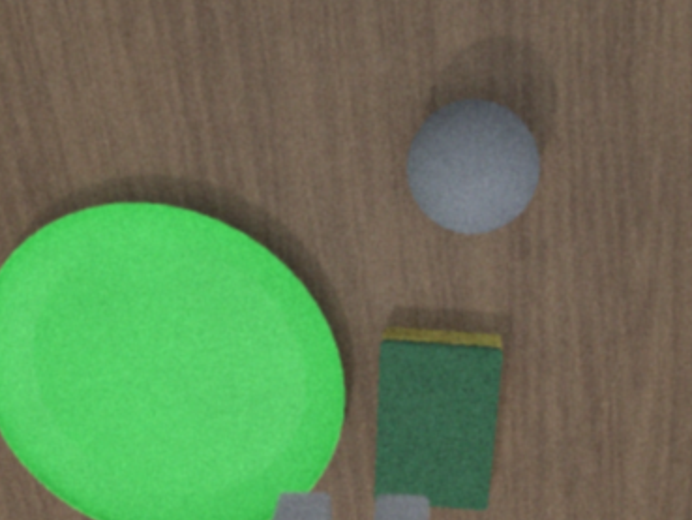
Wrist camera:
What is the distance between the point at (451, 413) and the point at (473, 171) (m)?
0.154
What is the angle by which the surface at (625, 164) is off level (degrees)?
0
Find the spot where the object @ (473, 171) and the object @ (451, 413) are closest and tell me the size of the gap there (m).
0.069
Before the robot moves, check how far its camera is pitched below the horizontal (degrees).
71
